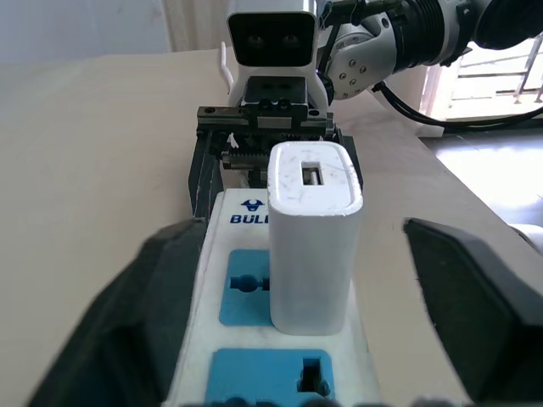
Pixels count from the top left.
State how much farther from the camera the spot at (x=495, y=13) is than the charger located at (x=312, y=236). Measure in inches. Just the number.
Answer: 6.5
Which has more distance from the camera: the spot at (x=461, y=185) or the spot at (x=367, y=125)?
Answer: spot at (x=367, y=125)
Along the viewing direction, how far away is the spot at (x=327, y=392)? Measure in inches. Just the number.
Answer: 3.3
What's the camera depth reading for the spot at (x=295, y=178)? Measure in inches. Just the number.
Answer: 3.6
